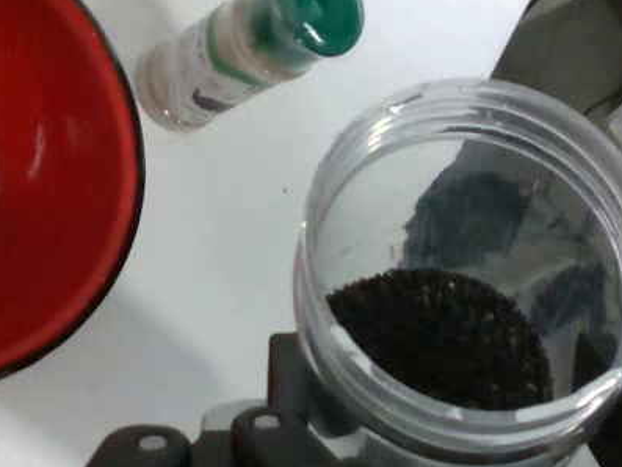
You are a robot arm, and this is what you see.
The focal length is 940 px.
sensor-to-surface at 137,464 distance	13.2 cm
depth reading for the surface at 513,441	15.9 cm
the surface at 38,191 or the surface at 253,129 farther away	the surface at 253,129
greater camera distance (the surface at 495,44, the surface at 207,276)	the surface at 495,44
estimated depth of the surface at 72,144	32.8 cm
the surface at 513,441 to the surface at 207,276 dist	25.2 cm
